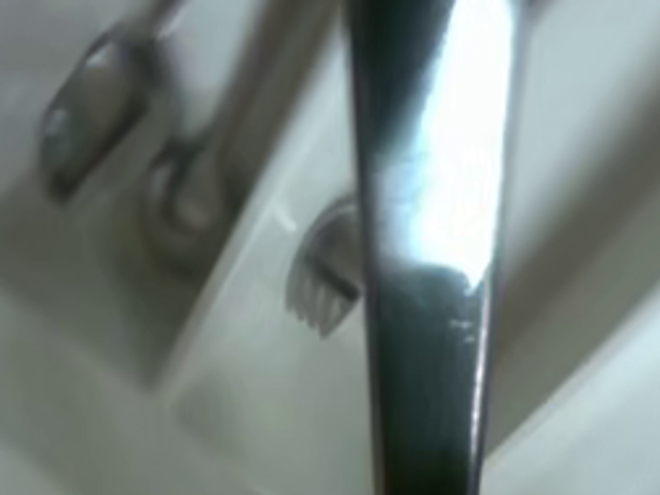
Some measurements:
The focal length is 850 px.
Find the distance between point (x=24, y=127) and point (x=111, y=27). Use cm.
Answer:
4.9 cm
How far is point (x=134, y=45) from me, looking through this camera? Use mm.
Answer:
301 mm
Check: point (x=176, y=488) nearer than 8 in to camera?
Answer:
no
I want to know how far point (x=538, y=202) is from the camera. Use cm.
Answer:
26.2 cm
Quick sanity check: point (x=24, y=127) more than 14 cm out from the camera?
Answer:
yes
